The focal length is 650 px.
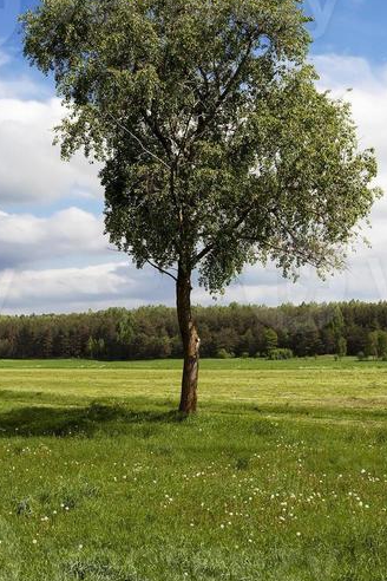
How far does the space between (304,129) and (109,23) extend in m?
10.1

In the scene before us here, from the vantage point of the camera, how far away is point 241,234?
29.7m

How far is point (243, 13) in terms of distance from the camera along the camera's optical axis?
1152 inches

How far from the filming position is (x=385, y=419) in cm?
3349

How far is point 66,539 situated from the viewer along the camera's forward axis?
1206cm

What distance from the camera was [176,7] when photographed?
97.6 ft

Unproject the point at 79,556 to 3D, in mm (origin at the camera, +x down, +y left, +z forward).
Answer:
(4426, 1897, 10679)

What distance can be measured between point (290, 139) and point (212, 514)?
1799cm

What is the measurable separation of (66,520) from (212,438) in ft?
36.6

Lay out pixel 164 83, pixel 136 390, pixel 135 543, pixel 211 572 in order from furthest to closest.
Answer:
pixel 136 390 → pixel 164 83 → pixel 135 543 → pixel 211 572

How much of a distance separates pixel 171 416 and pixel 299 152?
13.2 m

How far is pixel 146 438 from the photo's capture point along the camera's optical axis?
2468 centimetres

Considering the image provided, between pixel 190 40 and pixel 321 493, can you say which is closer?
pixel 321 493

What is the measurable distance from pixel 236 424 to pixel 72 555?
17.0 metres

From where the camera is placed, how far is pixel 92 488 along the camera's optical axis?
1611 cm

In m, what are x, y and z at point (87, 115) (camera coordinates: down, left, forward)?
(-7.79, 4.70, 28.78)

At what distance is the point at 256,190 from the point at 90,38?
1046 cm

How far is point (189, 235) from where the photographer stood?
29.5 m

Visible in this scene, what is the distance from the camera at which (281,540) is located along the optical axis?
11803 mm

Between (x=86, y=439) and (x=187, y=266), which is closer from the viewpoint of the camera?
(x=86, y=439)

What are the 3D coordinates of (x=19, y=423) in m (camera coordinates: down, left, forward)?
(6.36, 8.36, 30.87)

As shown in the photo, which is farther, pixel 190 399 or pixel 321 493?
pixel 190 399

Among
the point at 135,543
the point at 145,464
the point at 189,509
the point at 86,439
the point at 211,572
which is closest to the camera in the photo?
the point at 211,572
